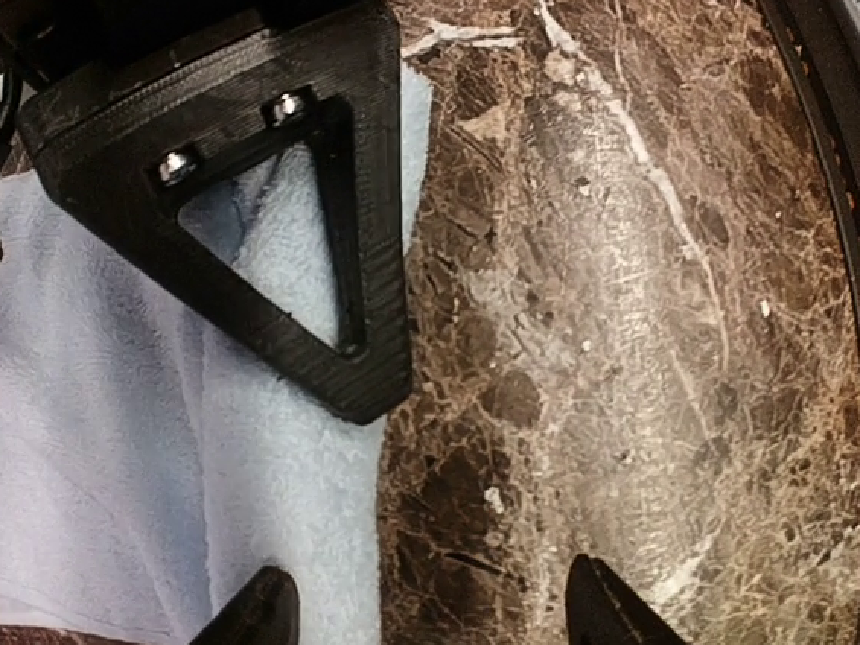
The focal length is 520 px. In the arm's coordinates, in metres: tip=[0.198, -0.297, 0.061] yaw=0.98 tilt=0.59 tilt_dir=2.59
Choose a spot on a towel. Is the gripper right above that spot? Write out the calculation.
Towel: pixel (134, 464)
Spot straight below the gripper: (436, 531)
Gap right in the picture ≈ -0.087 m
Gap up in the picture ≈ 0.018 m
Picture right, in the arm's axes = (cos(yaw), sin(yaw)) = (cos(0.98), sin(0.98)) = (0.557, 0.830)
Picture up, in the arm's axes = (-sin(yaw), cos(yaw)) = (-0.830, 0.557)
Move = gap right × picture right + gap up × picture up = -0.087 × (0.557, 0.830) + 0.018 × (-0.830, 0.557) = (-0.063, -0.062) m
New position = tip + move = (0.198, -0.297) + (-0.063, -0.062) = (0.135, -0.359) m
Distance to move = √((-0.063)² + (-0.062)²) = 0.088 m
Lined up (within 0.02 m)? 0.088 ≥ 0.02, so no
